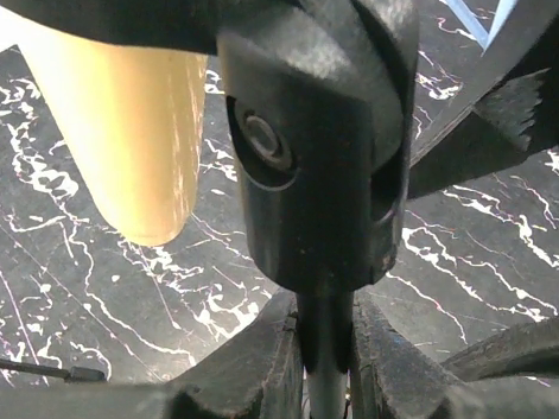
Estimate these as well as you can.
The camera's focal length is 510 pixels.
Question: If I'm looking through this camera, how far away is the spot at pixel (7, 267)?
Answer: About 39.4 cm

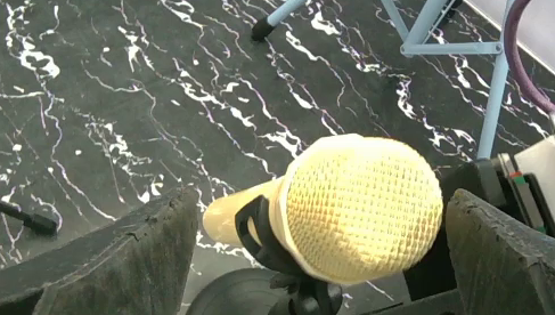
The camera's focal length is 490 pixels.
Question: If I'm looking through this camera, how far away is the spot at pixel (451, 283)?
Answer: About 24.0 cm

